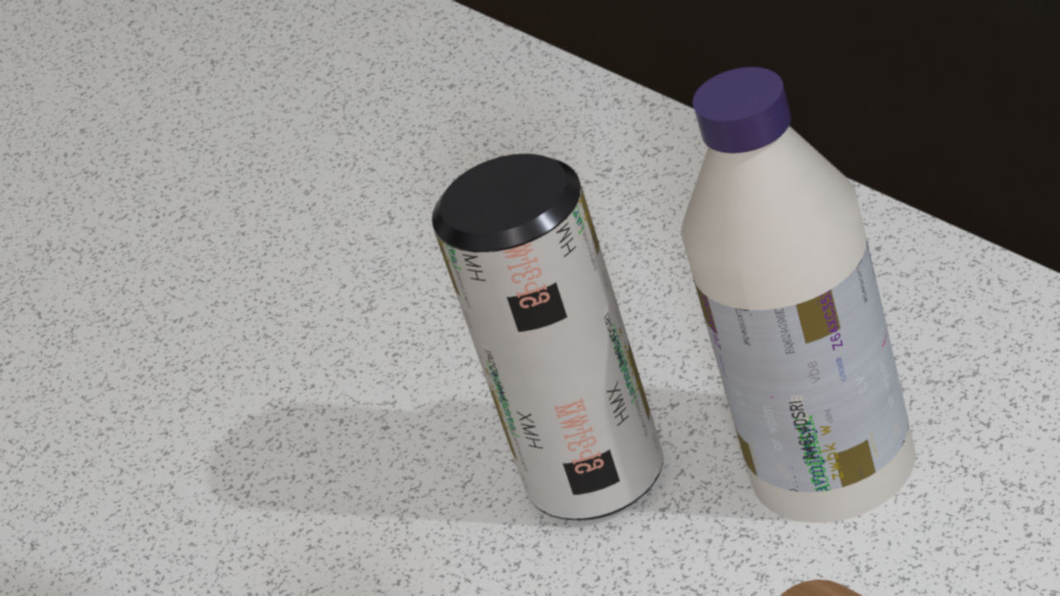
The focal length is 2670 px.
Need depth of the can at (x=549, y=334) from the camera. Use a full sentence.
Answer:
From the lens, the can at (x=549, y=334) is about 91.9 cm away.
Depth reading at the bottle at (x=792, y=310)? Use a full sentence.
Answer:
The bottle at (x=792, y=310) sits 88.5 cm from the camera.
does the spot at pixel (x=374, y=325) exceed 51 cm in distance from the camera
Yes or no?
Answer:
Yes
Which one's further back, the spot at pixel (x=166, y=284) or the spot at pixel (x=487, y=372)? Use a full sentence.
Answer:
Of the spot at pixel (x=166, y=284) and the spot at pixel (x=487, y=372), the one sitting further away is the spot at pixel (x=166, y=284).
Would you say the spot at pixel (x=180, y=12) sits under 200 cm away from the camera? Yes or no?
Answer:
Yes
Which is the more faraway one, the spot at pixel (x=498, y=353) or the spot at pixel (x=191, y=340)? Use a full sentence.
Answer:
Between the spot at pixel (x=498, y=353) and the spot at pixel (x=191, y=340), the object deeper in the scene is the spot at pixel (x=191, y=340).
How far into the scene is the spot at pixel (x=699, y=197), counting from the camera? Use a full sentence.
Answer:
The spot at pixel (x=699, y=197) has a depth from the camera of 88.7 cm.
